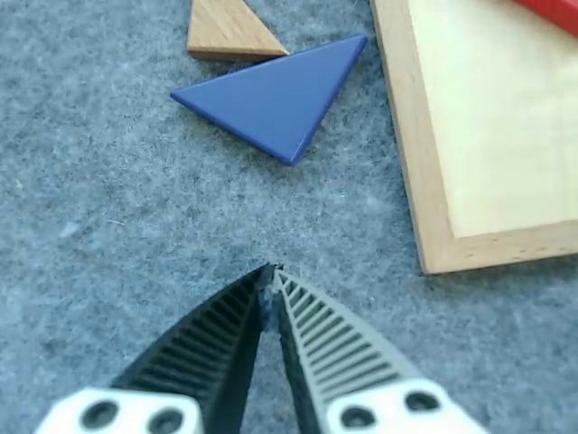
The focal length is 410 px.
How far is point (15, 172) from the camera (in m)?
0.145
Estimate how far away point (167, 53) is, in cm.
14.2
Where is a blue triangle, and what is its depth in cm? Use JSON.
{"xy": [276, 99], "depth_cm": 12.7}
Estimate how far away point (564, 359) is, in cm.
12.1
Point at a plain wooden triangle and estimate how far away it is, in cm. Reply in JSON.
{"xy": [229, 32], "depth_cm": 13.2}
